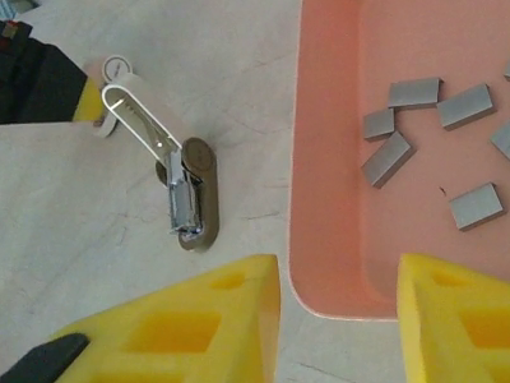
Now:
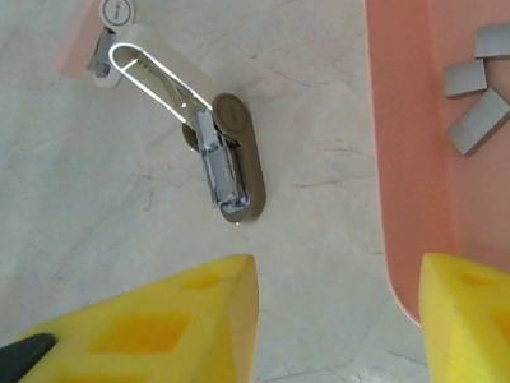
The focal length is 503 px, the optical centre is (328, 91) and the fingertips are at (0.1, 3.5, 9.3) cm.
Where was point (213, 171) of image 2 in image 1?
[176, 203]
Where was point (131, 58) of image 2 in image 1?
[119, 98]
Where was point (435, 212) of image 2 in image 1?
[343, 230]
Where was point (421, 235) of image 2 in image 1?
[333, 253]
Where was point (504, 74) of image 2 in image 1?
[408, 120]
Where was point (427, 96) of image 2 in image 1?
[350, 138]
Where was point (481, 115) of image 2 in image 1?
[388, 153]
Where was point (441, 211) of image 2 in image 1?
[350, 231]
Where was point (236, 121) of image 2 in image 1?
[202, 161]
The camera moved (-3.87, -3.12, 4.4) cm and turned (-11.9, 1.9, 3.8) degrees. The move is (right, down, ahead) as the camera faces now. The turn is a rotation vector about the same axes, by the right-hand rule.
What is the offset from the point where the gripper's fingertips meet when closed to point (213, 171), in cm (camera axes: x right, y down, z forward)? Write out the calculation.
Match in image 1: (176, 203)
Lens distortion: small
Corrected for the turn = (176, 203) rotated by (11.9, -1.9, -3.8) degrees = (166, 108)
Disparity in y = 108 − 171 = -63 px
Pixels from centre = 108 − 91 = 17 px
Depth = (focal length × move down − pixels from centre × move ahead) / disparity = (503 × (-3.12) − 17 × 4.4) / (-63) = (-1569.36 − 74.8) / (-63) = -1644.16 / (-63) = 26.1 cm
Right of the camera = (x − centre x) × depth / focal length = (213 − 328) × 26.1 / 503 = -6.0 cm
Down from the camera = (y − centre y) × depth / focal length = (171 − 91) × 26.1 / 503 = 4.2 cm
Offset = (right, down, depth) − fingertips = (-6.0, 4.2, 26.1) − (0.1, 3.5, 9.3) = (-6.1, 0.7, 16.8) cm
Between the fingers? no
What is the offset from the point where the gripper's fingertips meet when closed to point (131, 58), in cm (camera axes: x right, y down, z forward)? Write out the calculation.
Match in image 1: (119, 98)
Lens distortion: small
Corrected for the turn = (119, 98) rotated by (11.9, -1.9, -3.8) degrees = (93, 7)
Disparity in y = 7 − 58 = -51 px
Pixels from centre = 7 − 91 = -84 px
Depth = (focal length × move down − pixels from centre × move ahead) / disparity = (503 × (-3.12) − (-84) × 4.4) / (-51) = (-1569.36 − (-369.6)) / (-51) = -1199.76 / (-51) = 23.5 cm
Right of the camera = (x − centre x) × depth / focal length = (131 − 328) × 23.5 / 503 = -9.2 cm
Down from the camera = (y − centre y) × depth / focal length = (58 − 91) × 23.5 / 503 = -1.5 cm
Offset = (right, down, depth) − fingertips = (-9.2, -1.5, 23.5) − (0.1, 3.5, 9.3) = (-9.3, -5.0, 14.2) cm
Between the fingers? no
